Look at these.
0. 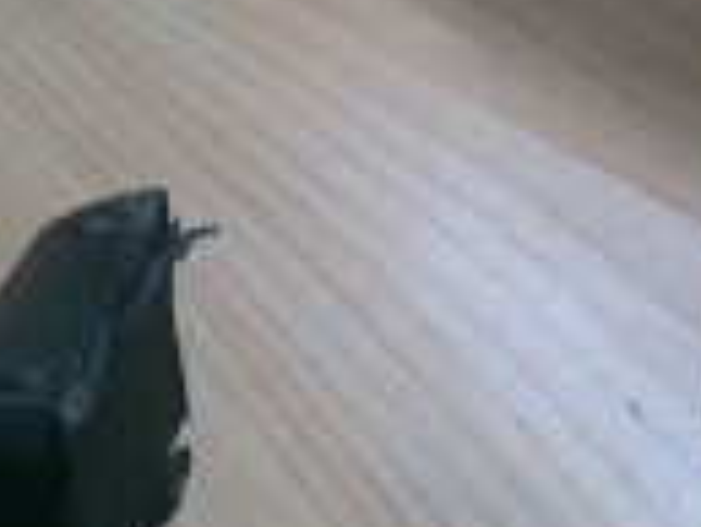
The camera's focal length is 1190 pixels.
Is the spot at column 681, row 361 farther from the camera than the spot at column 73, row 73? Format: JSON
{"estimate": false}
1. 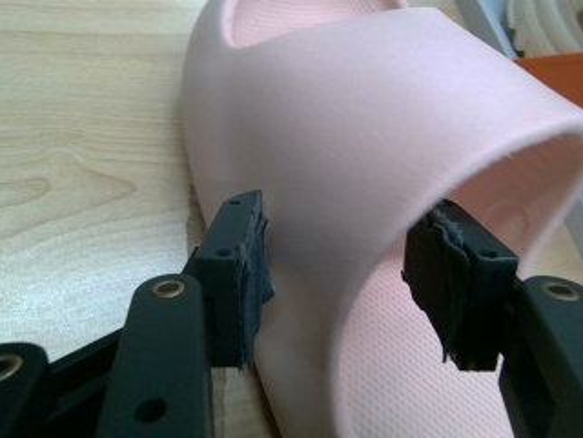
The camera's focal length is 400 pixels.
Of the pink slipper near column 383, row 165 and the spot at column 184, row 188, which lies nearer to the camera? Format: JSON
{"estimate": "pink slipper near column 383, row 165"}
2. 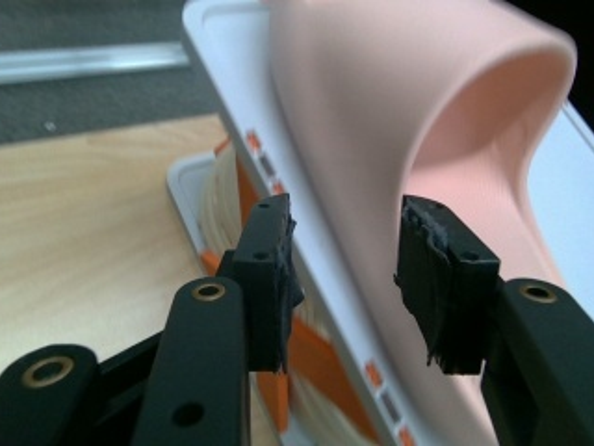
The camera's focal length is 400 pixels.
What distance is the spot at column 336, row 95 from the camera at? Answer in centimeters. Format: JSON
{"estimate_cm": 16.2}
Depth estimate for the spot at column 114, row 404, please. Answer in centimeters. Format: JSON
{"estimate_cm": 6.5}
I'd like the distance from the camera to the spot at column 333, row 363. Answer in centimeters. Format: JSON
{"estimate_cm": 18.2}
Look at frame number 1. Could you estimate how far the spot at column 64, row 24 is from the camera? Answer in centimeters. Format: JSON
{"estimate_cm": 15.0}
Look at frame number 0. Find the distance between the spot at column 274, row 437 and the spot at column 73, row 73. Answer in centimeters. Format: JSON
{"estimate_cm": 10.9}
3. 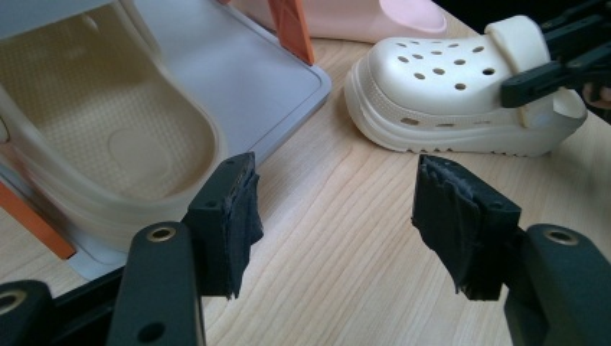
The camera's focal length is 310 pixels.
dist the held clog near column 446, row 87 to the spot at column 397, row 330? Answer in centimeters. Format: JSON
{"estimate_cm": 18.3}
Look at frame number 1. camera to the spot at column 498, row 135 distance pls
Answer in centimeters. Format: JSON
{"estimate_cm": 7.4}
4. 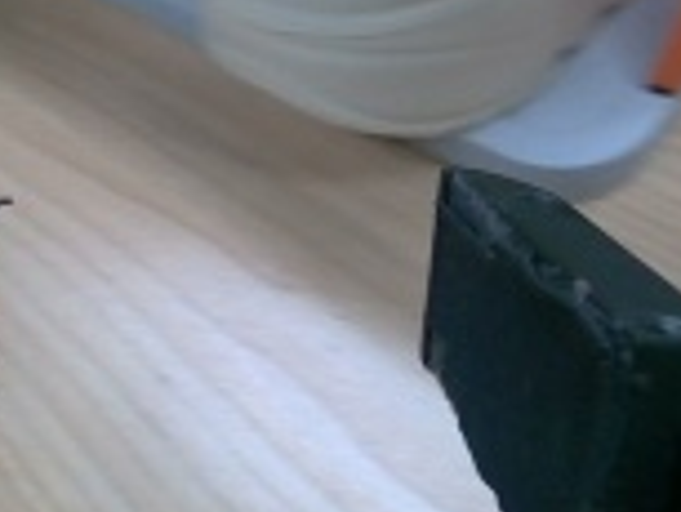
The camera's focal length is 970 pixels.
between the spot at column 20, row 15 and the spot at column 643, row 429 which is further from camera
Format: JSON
{"estimate": "spot at column 20, row 15"}
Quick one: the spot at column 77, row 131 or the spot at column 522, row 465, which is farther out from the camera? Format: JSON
{"estimate": "spot at column 77, row 131"}
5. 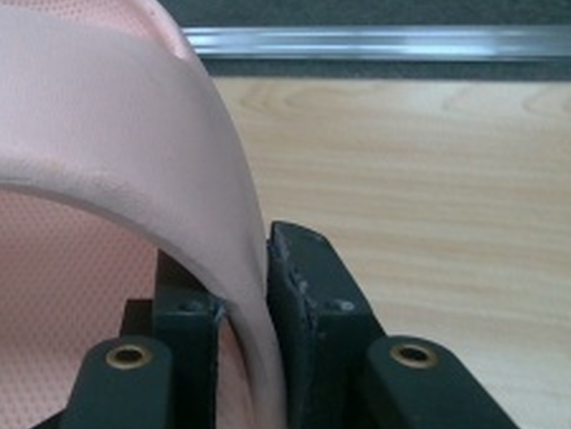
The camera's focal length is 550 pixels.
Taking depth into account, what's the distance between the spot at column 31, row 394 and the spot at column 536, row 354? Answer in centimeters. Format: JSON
{"estimate_cm": 22.4}
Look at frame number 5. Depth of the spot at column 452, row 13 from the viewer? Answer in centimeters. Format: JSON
{"estimate_cm": 127.1}
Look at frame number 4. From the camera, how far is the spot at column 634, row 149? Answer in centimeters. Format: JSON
{"estimate_cm": 21.8}
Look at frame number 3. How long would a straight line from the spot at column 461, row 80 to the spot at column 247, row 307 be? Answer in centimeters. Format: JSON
{"estimate_cm": 23.1}
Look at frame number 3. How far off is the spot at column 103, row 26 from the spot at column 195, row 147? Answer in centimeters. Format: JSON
{"estimate_cm": 9.3}
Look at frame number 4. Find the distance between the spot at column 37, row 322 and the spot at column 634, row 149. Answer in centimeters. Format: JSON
{"estimate_cm": 13.6}
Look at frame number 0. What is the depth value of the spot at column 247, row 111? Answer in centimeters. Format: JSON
{"estimate_cm": 24.5}
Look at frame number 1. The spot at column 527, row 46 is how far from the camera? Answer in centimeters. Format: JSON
{"estimate_cm": 22.2}
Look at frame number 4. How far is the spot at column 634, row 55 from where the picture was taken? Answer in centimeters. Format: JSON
{"estimate_cm": 23.1}
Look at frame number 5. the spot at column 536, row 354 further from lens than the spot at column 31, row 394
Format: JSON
{"estimate": true}
